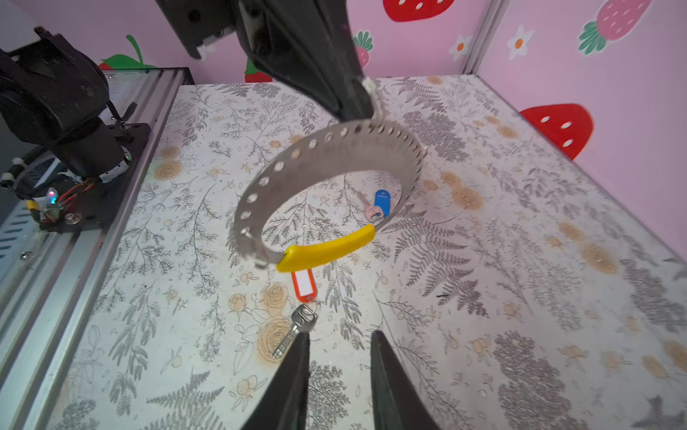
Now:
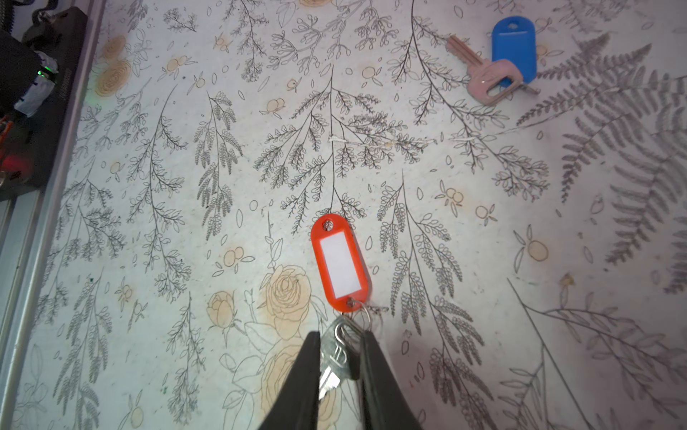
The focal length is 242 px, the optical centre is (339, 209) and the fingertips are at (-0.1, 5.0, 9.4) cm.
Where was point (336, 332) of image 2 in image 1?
[299, 312]
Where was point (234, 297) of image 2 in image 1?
[245, 297]
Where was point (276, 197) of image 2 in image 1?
[272, 250]
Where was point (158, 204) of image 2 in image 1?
[199, 247]
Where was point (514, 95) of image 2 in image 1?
[381, 220]
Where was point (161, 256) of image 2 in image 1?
[199, 274]
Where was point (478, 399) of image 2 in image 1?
[358, 336]
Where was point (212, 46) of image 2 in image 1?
[240, 168]
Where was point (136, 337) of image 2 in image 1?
[178, 318]
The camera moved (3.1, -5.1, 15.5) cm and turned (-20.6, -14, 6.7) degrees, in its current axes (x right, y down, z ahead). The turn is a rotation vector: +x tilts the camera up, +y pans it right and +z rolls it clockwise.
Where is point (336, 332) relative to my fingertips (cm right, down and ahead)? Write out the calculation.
In image 1: (299, 312)
Lens distortion: small
Corrected for the turn = (299, 312) rotated by (20.6, 14, -6.7) degrees = (366, 219)
Shift in y = 219 - 332 = -113 px
Pixels from centre = 219 - 209 = 10 px
Depth = (focal length * move down - pixels from centre * move ahead) / shift = (242 * (-5.1) - 10 * 15.5) / (-113) = (-1234.2 - 155) / (-113) = -1389.2 / (-113) = 12.3 cm
Right of the camera ≈ -0.2 cm
Down from the camera ≈ 5.8 cm
From the fingertips = (right, down, depth) - fingertips = (-0.2, 5.8, 12.3) - (-0.1, 5.0, 9.4) = (-0.1, 0.8, 2.9) cm
Would the fingertips close on that exact spot? no
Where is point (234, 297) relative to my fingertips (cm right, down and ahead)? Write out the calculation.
In image 1: (245, 297)
Lens distortion: small
Corrected for the turn = (245, 297) rotated by (20.6, 14, -6.7) degrees = (317, 210)
Shift in y = 210 - 297 = -87 px
Pixels from centre = 210 - 209 = 1 px
Depth = (focal length * move down - pixels from centre * move ahead) / shift = (242 * (-5.1) - 1 * 15.5) / (-87) = (-1234.2 - 15.5) / (-87) = -1249.7 / (-87) = 14.4 cm
Right of the camera ≈ -6.3 cm
Down from the camera ≈ 4.9 cm
From the fingertips = (right, down, depth) - fingertips = (-6.3, 4.9, 14.4) - (-0.1, 5.0, 9.4) = (-6.2, -0.1, 5.0) cm
Would the fingertips close on that exact spot? no
